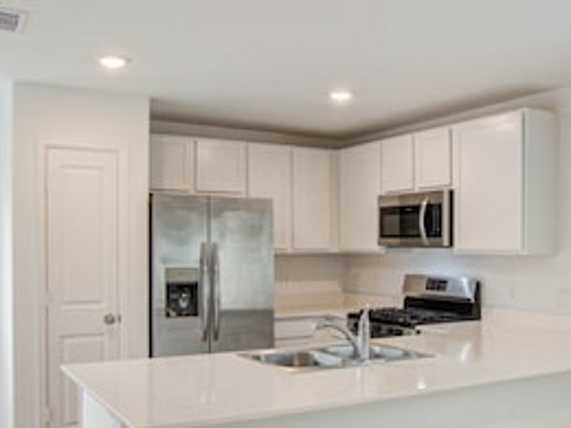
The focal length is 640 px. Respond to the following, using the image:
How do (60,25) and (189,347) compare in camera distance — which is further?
(189,347)

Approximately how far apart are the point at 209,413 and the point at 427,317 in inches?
113

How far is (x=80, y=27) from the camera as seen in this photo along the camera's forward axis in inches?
114

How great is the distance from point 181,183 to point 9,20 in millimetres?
2038

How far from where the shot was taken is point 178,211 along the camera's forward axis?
13.9ft

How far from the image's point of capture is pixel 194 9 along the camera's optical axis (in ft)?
8.92

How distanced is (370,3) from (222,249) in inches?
84.8

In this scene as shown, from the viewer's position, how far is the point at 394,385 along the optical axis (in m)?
2.44

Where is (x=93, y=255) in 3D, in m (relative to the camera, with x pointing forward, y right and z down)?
(4.04, -1.22, 0.27)

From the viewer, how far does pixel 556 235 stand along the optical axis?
13.1 ft

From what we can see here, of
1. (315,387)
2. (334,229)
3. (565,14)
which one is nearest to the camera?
(315,387)

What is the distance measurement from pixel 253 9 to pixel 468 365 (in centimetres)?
179

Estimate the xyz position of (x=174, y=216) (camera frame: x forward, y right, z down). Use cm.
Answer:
(423, -74, 2)

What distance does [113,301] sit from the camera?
161 inches

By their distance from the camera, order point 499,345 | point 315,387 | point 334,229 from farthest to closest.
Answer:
1. point 334,229
2. point 499,345
3. point 315,387

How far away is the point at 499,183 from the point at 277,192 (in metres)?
1.80

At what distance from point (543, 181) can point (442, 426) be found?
6.08 feet

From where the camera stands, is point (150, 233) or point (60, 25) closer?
point (60, 25)

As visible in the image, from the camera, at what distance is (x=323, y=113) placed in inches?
188

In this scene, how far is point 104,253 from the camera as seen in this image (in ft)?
13.4

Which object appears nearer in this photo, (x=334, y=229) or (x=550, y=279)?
(x=550, y=279)

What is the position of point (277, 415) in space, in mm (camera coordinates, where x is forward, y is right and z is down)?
(2088, -28, 668)

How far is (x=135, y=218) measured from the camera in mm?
4165
